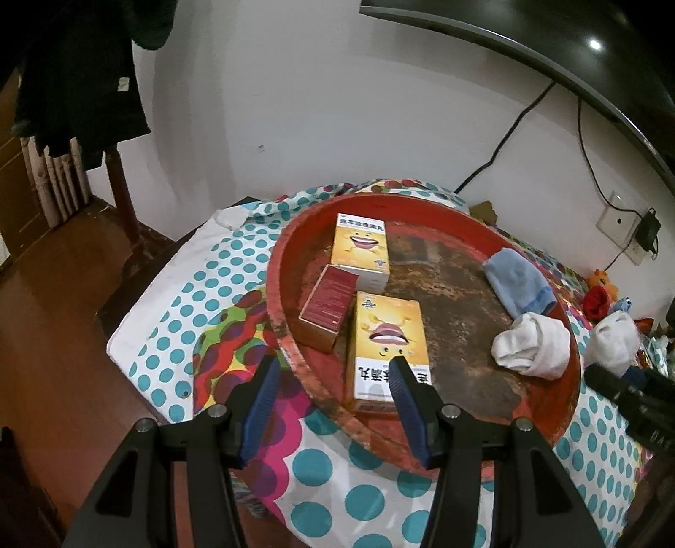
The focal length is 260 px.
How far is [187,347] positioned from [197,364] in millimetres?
165

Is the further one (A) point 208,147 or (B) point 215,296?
(A) point 208,147

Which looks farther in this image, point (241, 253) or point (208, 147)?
point (208, 147)

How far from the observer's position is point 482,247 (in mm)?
311

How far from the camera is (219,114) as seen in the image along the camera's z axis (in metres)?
0.50

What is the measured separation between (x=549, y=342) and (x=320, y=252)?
240 millimetres

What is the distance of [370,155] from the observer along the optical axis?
1.446ft

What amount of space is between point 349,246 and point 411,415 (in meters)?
0.17

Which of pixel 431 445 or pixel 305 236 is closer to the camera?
pixel 431 445

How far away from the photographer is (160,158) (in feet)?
2.32

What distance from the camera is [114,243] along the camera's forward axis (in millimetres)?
658

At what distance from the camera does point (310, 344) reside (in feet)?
0.59

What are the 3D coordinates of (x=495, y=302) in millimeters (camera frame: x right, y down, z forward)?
(183, 12, 252)

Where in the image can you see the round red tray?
(399, 447)

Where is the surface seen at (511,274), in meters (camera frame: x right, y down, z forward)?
(0.202, -0.019, 0.242)

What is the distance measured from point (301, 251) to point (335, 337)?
0.340ft

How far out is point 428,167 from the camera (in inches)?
15.98

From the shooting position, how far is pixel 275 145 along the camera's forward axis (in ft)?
1.68
